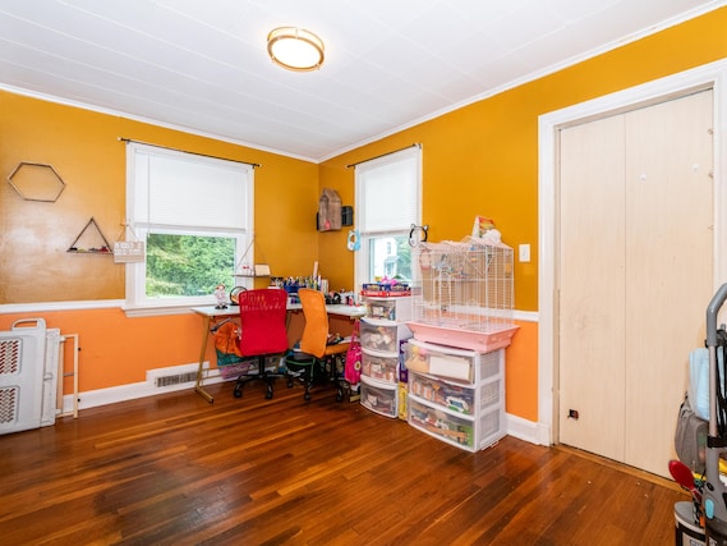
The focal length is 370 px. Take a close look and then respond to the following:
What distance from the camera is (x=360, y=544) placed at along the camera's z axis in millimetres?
1629

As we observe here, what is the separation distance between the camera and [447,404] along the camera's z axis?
261 cm

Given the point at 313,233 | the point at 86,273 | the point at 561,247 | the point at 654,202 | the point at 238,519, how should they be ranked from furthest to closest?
the point at 313,233, the point at 86,273, the point at 561,247, the point at 654,202, the point at 238,519

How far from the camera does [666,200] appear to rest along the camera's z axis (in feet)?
7.09

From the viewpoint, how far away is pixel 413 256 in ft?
11.6

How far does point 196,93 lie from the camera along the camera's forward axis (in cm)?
300

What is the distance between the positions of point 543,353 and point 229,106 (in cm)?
324

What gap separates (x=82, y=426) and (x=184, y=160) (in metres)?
2.54

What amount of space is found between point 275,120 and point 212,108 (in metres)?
0.57

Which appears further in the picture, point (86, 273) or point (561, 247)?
point (86, 273)

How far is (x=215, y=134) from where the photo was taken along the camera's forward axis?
392 cm

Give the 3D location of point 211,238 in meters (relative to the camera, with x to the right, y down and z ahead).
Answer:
(-1.66, -0.38, 4.00)

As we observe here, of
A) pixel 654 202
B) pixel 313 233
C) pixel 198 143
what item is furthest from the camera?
pixel 313 233

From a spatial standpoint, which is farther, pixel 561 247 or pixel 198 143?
pixel 198 143

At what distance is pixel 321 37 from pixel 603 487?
3096 millimetres

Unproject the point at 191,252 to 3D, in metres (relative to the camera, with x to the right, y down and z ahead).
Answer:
(-1.81, -0.21, 3.85)

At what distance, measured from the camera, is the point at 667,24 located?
82.3 inches

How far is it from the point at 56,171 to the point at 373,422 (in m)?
3.36

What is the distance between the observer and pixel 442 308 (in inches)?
123

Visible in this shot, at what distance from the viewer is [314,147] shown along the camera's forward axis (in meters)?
4.35

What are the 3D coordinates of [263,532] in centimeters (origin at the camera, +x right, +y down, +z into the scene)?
(-46, 119, 169)

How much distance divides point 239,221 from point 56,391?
7.29ft

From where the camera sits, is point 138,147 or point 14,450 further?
point 138,147
